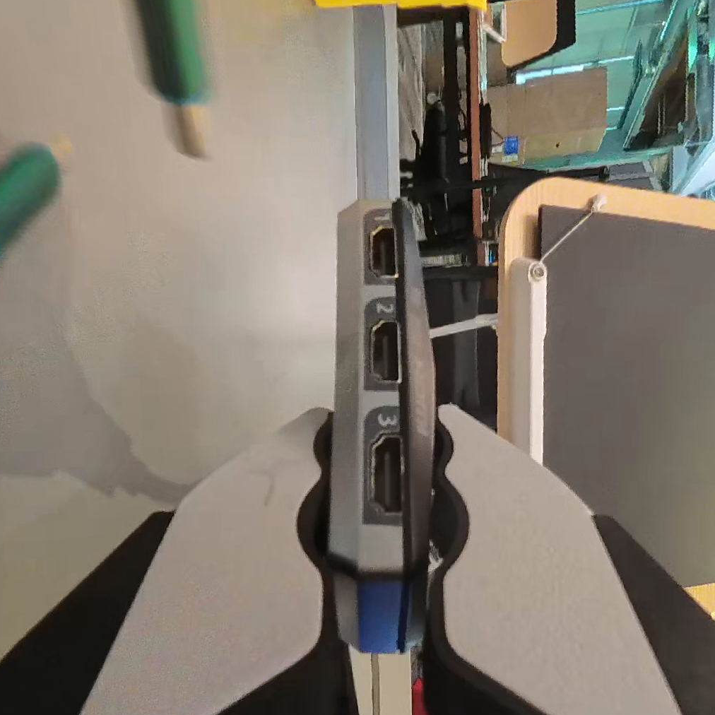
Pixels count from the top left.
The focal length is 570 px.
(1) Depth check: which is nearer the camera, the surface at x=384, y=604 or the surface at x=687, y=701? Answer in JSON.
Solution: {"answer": "surface at x=687, y=701"}
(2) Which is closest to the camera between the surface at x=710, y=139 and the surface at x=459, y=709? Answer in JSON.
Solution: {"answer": "surface at x=459, y=709"}
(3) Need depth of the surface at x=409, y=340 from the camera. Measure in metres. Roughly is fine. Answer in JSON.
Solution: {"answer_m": 0.11}
